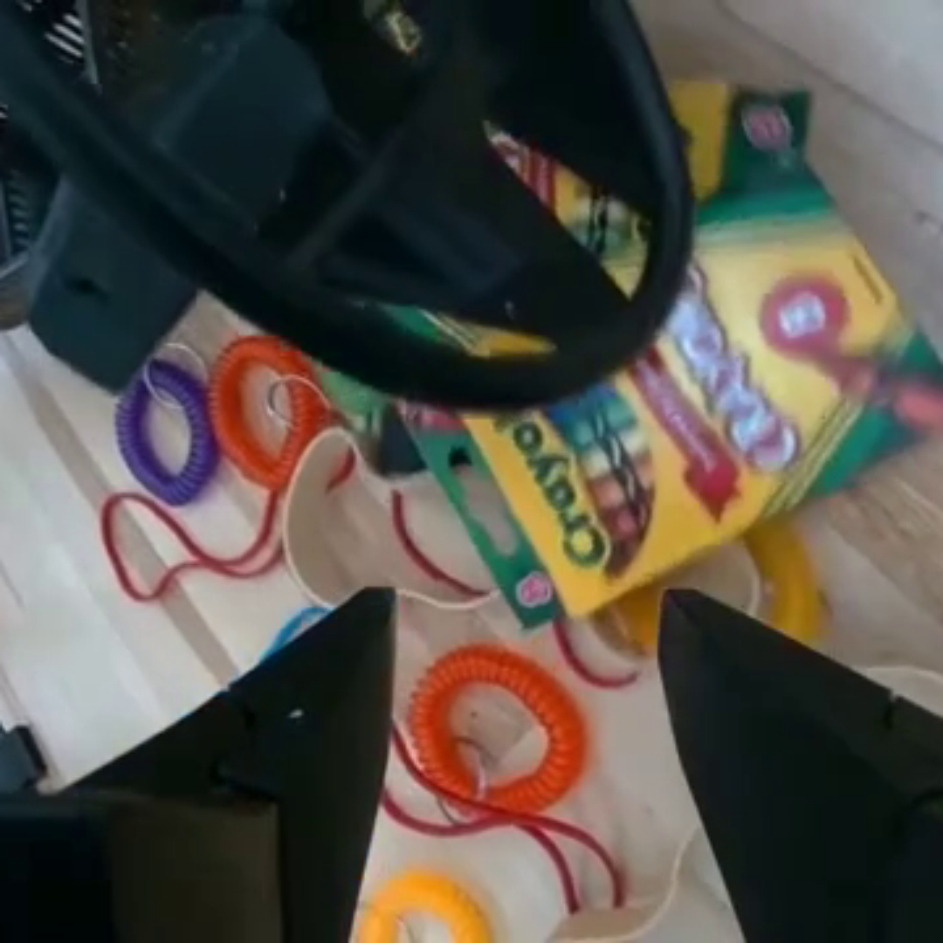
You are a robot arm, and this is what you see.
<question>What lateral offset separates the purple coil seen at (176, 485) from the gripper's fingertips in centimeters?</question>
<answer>Best guess: 11.1 centimeters left.</answer>
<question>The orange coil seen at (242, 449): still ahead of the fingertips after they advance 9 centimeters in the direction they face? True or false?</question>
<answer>True</answer>
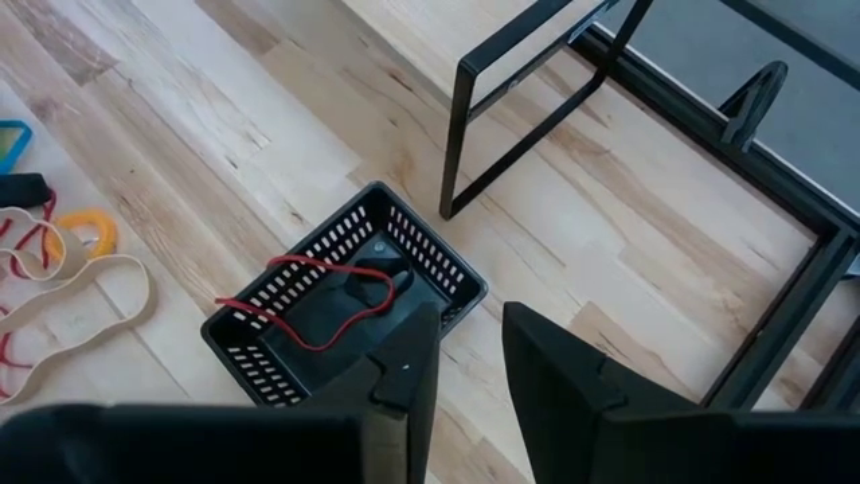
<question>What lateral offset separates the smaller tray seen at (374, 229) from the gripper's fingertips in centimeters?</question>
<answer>Best guess: 5.6 centimeters left.</answer>
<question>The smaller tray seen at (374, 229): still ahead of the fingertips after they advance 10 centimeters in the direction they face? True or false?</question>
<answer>True</answer>
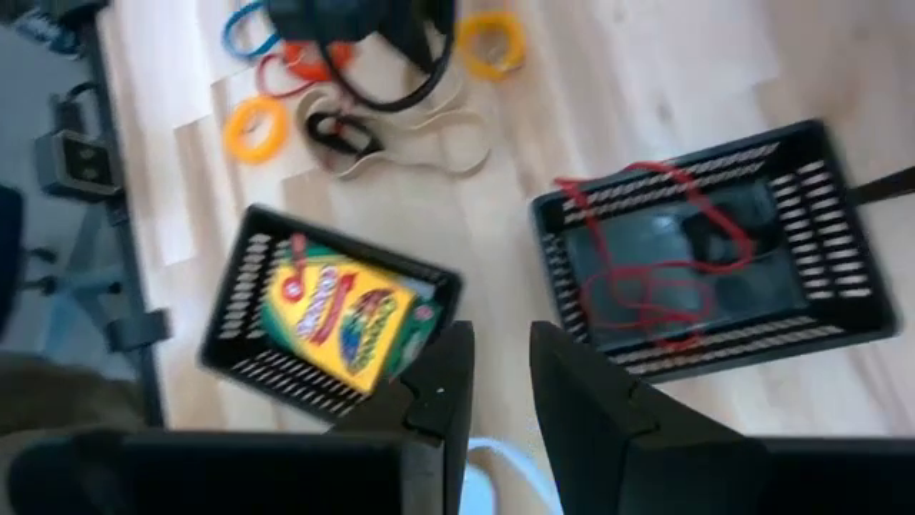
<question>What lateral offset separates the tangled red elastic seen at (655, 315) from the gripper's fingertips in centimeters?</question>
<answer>Best guess: 11.3 centimeters right.</answer>
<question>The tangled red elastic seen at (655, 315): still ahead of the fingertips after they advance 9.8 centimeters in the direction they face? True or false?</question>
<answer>True</answer>
